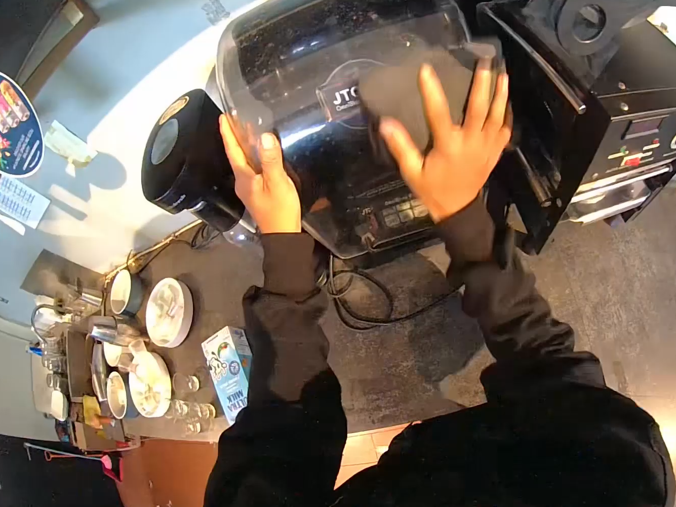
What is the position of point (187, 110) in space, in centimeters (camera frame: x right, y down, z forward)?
(-20.1, -18.1, 34.0)

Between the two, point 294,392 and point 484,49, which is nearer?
point 484,49

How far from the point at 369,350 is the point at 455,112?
43.2 centimetres

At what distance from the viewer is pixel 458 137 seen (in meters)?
0.251

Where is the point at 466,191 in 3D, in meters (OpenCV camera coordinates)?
(0.126, -0.063, 0.287)

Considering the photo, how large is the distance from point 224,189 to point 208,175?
33 millimetres

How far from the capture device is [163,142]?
1.080ft

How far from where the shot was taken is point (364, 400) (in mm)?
522

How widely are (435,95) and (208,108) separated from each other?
268mm

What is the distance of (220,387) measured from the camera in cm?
58.1

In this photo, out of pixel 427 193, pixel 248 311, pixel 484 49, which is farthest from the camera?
pixel 248 311

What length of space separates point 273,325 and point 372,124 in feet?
0.707

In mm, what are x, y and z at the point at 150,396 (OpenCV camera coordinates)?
(-515, 370, 655)

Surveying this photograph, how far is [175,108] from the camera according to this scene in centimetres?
35.1

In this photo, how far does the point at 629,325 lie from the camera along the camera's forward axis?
0.365m

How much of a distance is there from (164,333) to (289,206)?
639 mm

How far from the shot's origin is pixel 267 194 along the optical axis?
0.302m

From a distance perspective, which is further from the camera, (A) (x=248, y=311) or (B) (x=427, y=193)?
(A) (x=248, y=311)

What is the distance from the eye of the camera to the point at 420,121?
0.822 feet

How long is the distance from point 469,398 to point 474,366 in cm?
6.0

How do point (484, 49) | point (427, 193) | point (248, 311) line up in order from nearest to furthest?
point (484, 49)
point (427, 193)
point (248, 311)

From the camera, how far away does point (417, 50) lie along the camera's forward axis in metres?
0.225
